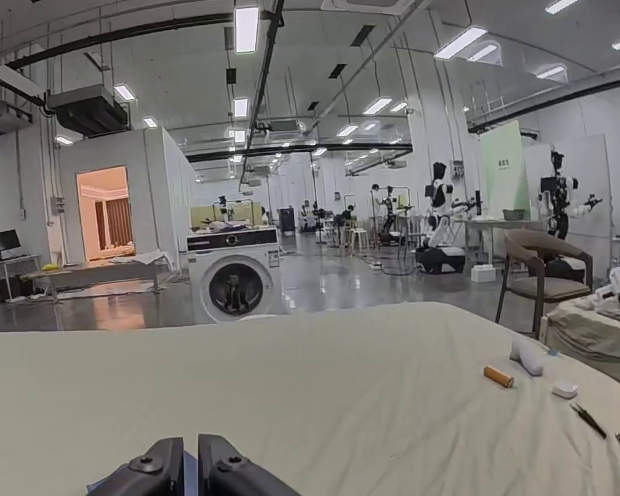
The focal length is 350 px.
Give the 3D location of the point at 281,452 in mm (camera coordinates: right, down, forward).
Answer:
(-25, 289, 451)

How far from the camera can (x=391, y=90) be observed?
8.698m

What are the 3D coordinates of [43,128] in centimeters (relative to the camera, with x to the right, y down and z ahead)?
(-502.4, -259.3, 536.4)

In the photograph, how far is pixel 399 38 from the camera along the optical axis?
23.191 feet

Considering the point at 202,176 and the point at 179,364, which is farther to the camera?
the point at 202,176

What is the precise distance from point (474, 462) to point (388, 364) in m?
0.350

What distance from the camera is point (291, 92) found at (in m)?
9.258

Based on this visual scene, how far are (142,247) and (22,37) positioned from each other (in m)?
5.106

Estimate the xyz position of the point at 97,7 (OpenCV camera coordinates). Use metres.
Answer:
(-3.258, -4.425, 4.535)

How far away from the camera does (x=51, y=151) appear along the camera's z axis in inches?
225.49

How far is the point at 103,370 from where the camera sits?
0.702 metres

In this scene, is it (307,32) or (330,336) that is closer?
(330,336)

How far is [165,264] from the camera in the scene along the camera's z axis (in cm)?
207.1

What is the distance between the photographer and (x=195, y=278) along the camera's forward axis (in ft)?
7.061

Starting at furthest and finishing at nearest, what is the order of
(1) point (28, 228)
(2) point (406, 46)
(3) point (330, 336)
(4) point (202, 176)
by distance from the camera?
(4) point (202, 176), (2) point (406, 46), (1) point (28, 228), (3) point (330, 336)

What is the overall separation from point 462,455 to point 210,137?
9495mm

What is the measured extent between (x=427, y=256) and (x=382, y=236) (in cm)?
355.2

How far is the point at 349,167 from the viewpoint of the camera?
8.998 metres

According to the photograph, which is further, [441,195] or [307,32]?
[307,32]

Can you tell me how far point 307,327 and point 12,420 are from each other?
32.18 inches

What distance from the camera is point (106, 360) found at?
30.46 inches

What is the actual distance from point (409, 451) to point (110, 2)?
729.5 cm

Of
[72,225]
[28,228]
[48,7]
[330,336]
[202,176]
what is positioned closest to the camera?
[330,336]
